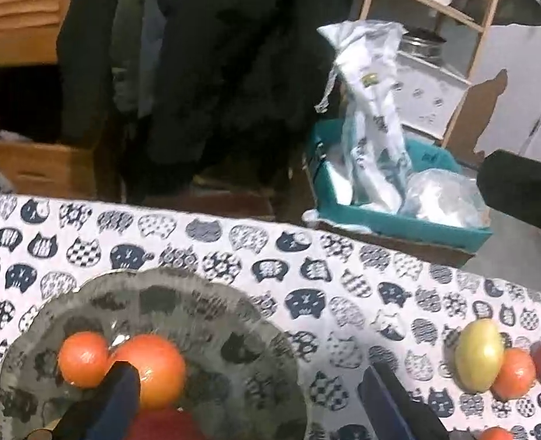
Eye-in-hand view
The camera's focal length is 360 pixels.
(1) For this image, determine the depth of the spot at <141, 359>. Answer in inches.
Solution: I'd say 9.2 inches.
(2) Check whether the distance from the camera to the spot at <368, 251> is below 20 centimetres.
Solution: Nope.
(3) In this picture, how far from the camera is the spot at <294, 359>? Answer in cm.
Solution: About 26.2 centimetres.
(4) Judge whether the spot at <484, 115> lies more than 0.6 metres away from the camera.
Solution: Yep.
